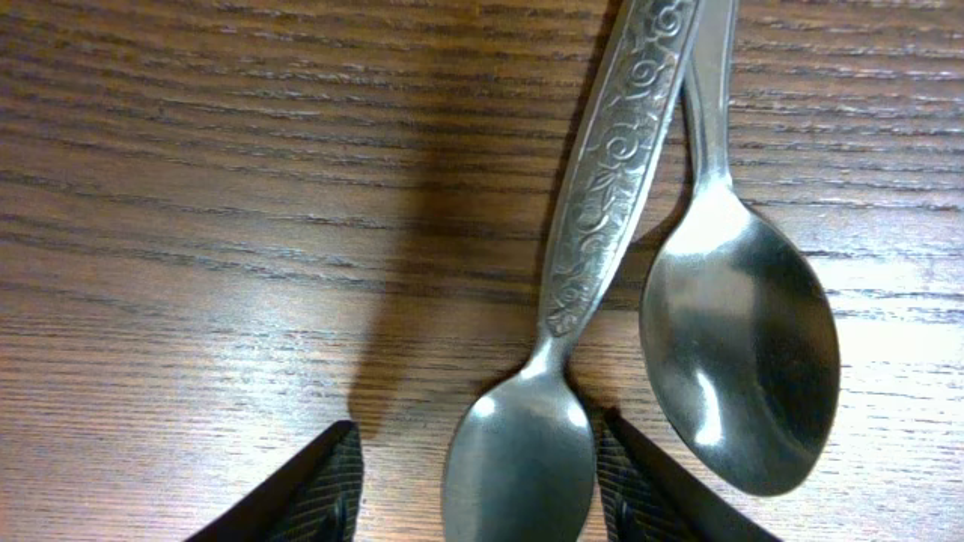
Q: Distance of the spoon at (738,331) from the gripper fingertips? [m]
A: 0.05 m
